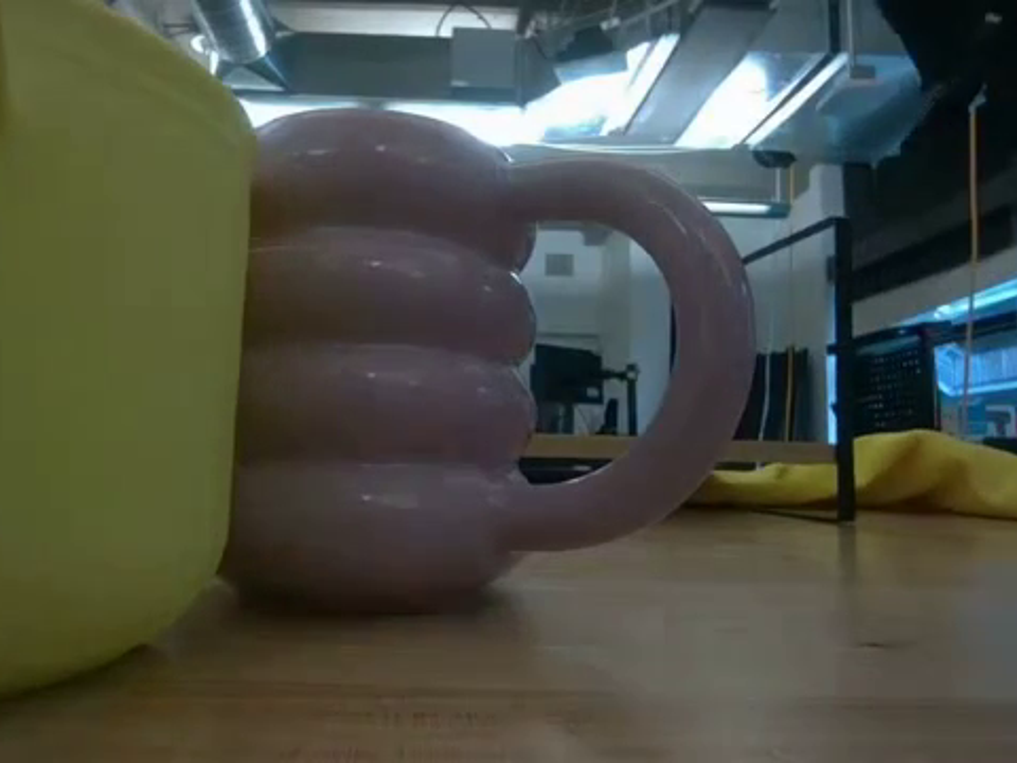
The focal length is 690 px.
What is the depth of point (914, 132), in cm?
46.5
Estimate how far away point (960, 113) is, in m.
0.452
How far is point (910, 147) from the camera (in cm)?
47.6
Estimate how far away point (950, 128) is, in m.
0.450
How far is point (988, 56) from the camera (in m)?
0.419
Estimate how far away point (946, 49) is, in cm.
42.1
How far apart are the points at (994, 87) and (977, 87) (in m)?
0.034
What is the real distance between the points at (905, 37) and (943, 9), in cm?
2.7
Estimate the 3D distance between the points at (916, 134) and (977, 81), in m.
0.042
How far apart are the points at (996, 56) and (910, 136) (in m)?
0.061
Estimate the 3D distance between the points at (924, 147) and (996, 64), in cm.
5.9
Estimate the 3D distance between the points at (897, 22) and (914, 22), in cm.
1.0
